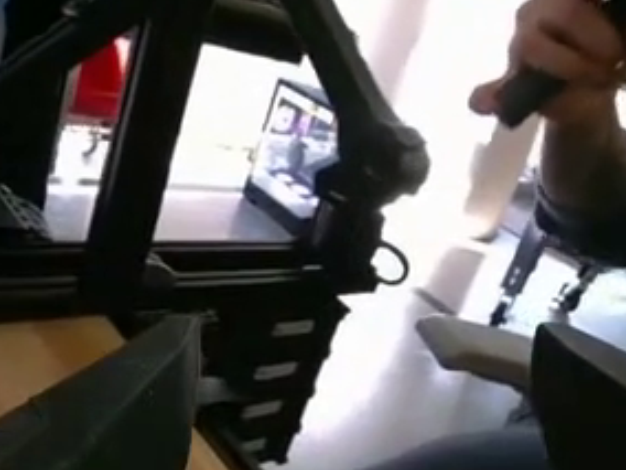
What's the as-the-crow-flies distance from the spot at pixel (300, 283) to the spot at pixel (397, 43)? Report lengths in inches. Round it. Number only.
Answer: 95
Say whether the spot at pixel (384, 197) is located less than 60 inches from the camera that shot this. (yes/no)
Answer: yes
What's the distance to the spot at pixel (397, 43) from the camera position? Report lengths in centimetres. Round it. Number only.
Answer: 288
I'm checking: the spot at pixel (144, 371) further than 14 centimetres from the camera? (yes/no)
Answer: no
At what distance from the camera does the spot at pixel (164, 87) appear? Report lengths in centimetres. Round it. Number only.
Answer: 44
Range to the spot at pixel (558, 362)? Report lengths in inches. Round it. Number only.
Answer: 4
